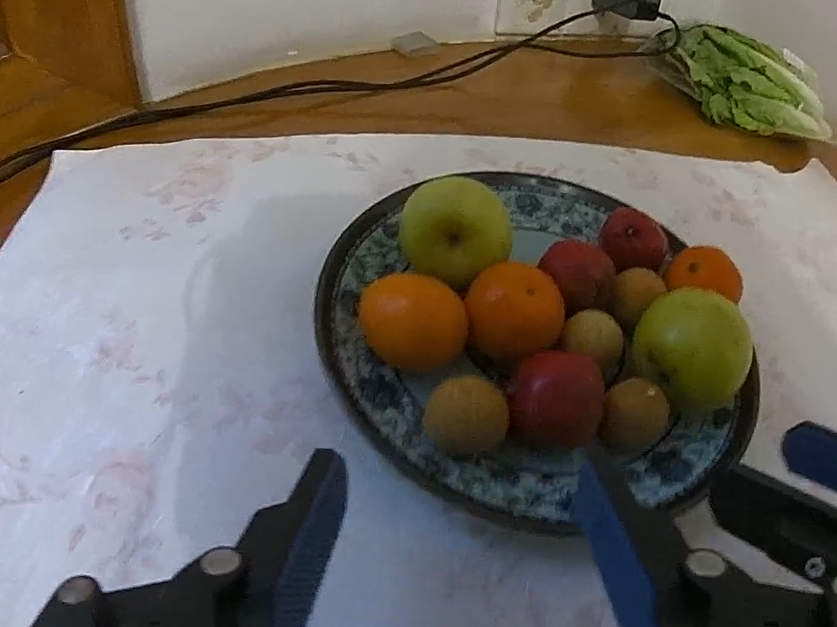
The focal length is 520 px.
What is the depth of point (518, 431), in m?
0.16
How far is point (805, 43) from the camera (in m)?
0.50
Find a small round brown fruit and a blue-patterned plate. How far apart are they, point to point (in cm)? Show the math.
Small round brown fruit: pixel (463, 413), depth ≈ 14.7 cm
Blue-patterned plate: pixel (515, 484), depth ≈ 15.2 cm
Offset in the image plane ≈ 2.8 cm
Depth offset = 15.2 − 14.7 = 0.5 cm
Straight-line distance = √(offset in the image plane² + depth offset²) = √(2.8² + 0.5²) = 2.8 cm
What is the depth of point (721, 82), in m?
0.41
